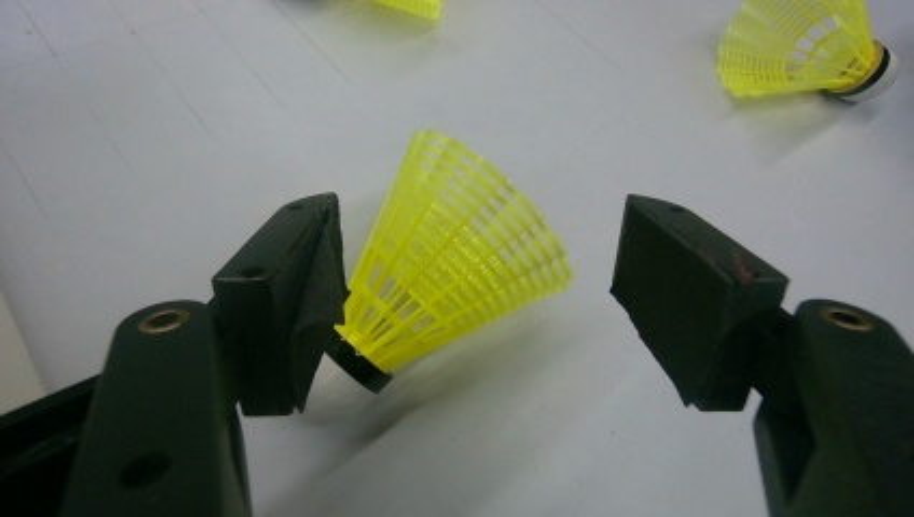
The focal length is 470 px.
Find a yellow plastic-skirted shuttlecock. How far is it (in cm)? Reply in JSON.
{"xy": [462, 261], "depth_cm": 11.8}
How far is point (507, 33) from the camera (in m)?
0.24
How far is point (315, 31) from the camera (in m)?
0.22
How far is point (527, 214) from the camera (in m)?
0.11
